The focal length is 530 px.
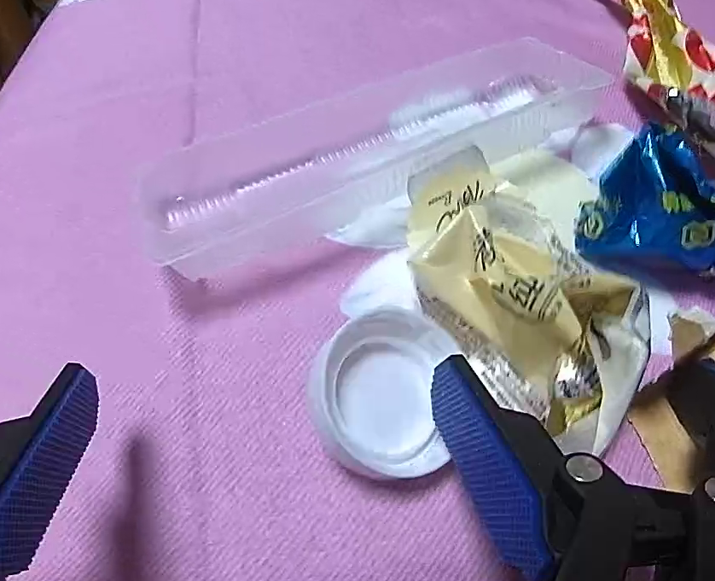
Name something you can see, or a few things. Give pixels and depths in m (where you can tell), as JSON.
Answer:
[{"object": "white lid", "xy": [381, 403], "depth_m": 0.128}, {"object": "purple tablecloth", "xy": [264, 5], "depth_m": 0.267}, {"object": "blue foil wrapper", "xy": [673, 217], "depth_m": 0.129}, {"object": "red-gold wrapper", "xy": [666, 32], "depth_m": 0.197}, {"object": "clear plastic tray", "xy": [350, 149]}, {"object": "cream wrapper", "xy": [505, 280], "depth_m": 0.120}]

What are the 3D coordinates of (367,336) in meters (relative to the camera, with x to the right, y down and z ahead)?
(0.003, 0.012, 0.134)

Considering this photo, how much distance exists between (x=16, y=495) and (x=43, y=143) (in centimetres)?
19.7

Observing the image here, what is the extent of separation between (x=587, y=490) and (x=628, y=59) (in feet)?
0.667

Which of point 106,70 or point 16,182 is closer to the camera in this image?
point 16,182

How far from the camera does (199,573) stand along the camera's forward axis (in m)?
0.110

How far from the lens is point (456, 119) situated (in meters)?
0.191

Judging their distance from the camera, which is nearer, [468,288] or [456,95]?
[468,288]

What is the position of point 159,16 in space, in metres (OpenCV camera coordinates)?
(-0.117, -0.168, 0.274)

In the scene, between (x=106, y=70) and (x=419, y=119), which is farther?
(x=106, y=70)

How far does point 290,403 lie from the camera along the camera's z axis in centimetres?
13.6

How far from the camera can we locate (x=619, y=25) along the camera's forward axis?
240 millimetres

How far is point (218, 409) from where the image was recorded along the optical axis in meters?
0.135

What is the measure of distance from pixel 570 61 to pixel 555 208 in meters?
0.088

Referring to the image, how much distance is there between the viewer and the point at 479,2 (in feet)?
0.839

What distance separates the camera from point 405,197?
175 millimetres

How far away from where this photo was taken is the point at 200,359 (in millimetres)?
144

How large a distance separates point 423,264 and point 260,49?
166 millimetres
